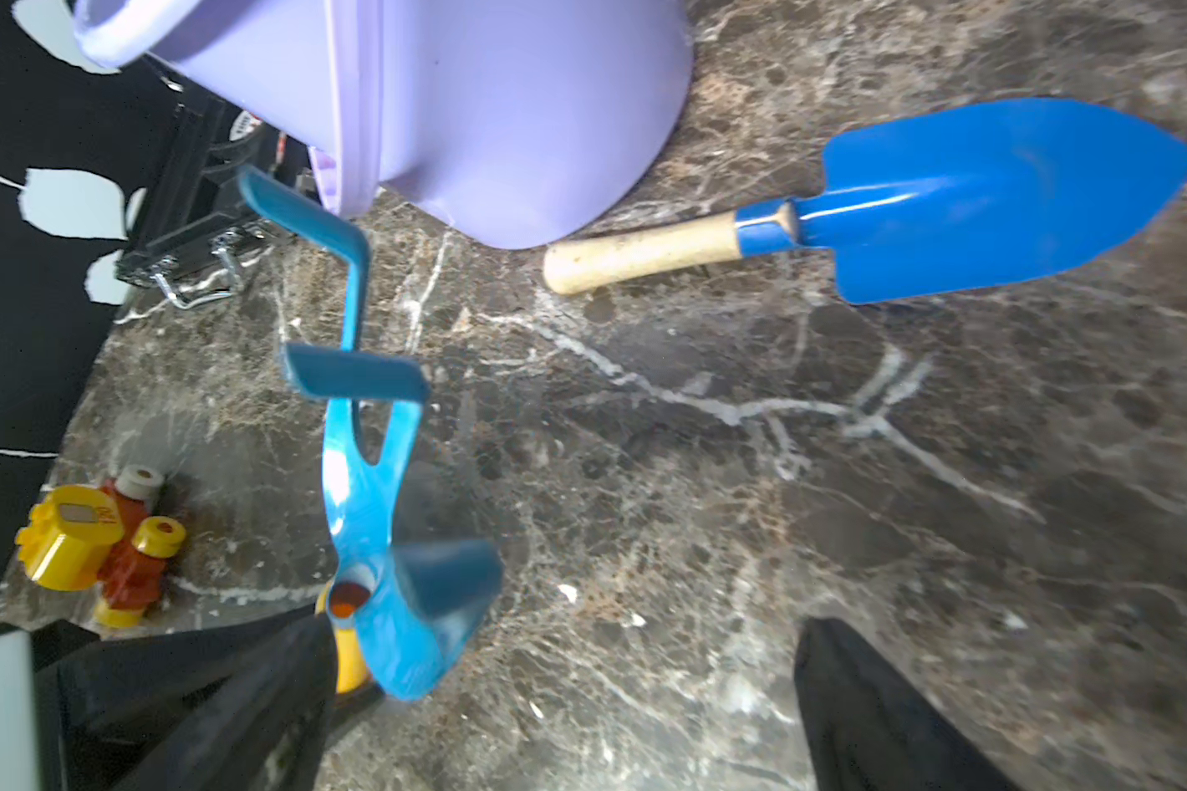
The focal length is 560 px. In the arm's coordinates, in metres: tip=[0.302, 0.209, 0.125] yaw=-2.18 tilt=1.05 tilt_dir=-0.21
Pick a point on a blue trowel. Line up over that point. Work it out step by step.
Blue trowel: pixel (981, 196)
Spot straight below the gripper: (761, 634)
Offset right in the picture ≈ 0.090 m
Offset up in the picture ≈ 0.118 m
Picture right, in the arm's axes = (cos(yaw), sin(yaw)) = (cos(-2.18), sin(-2.18)) = (-0.572, -0.820)
Picture up, in the arm's axes = (-sin(yaw), cos(yaw)) = (0.820, -0.572)
Move = offset right * picture right + offset up * picture up = 0.090 * (-0.572, -0.820) + 0.118 * (0.820, -0.572) = (0.045, -0.141) m
Target = tip + move = (0.302, 0.209) + (0.045, -0.141) = (0.347, 0.068) m
Distance to move = sqrt(0.045^2 + (-0.141)^2) = 0.148 m
Lined up before moving (within 0.02 m)? 0.148 >= 0.02, so no
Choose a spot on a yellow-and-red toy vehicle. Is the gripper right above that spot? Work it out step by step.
Yellow-and-red toy vehicle: pixel (104, 551)
Spot straight below the gripper: (761, 634)
Offset right in the picture ≈ -0.392 m
Offset up in the picture ≈ 0.036 m
Picture right, in the arm's axes = (cos(yaw), sin(yaw)) = (cos(-2.18), sin(-2.18)) = (-0.572, -0.820)
Picture up, in the arm's axes = (-sin(yaw), cos(yaw)) = (0.820, -0.572)
Move = offset right * picture right + offset up * picture up = -0.392 * (-0.572, -0.820) + 0.036 * (0.820, -0.572) = (0.254, 0.301) m
Target = tip + move = (0.302, 0.209) + (0.254, 0.301) = (0.556, 0.510) m
Distance to move = sqrt(0.254^2 + 0.301^2) = 0.394 m
Lined up (within 0.02 m)? 0.394 >= 0.02, so no
